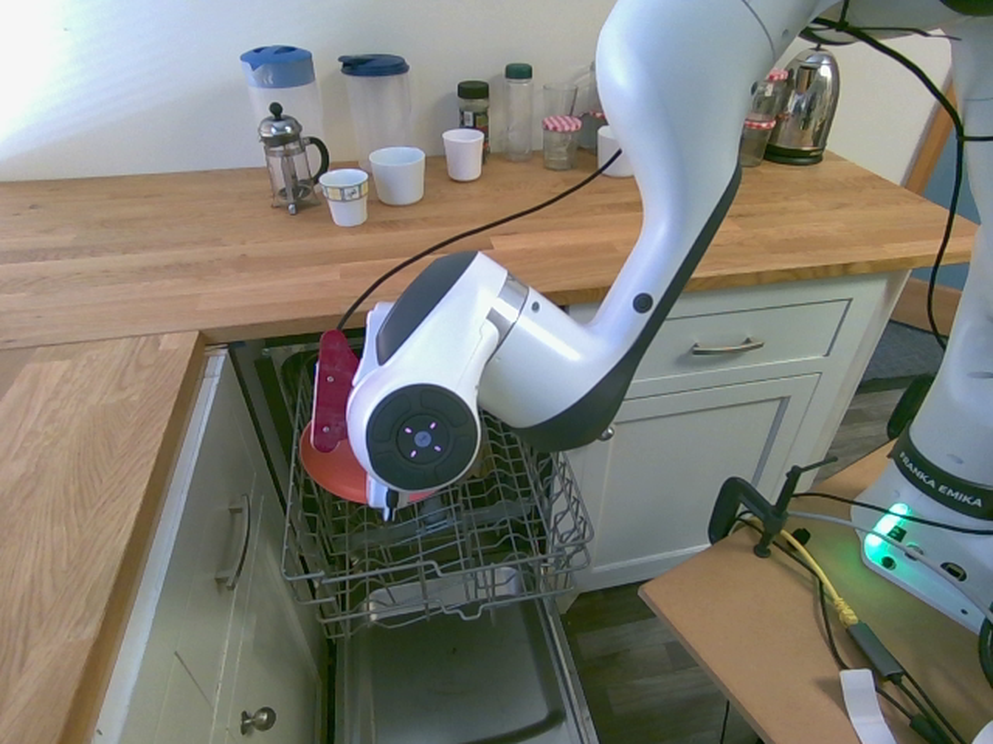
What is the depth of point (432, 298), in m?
0.418
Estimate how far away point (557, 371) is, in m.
0.436
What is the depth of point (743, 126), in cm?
38.5
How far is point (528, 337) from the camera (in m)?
0.430
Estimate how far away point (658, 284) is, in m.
0.426
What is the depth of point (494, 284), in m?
0.428
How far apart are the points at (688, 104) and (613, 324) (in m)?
0.151
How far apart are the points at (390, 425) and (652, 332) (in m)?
0.199
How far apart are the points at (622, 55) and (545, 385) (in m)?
0.216
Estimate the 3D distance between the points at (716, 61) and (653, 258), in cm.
12.5
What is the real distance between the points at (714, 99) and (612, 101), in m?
0.064
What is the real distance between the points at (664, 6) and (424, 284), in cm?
22.1
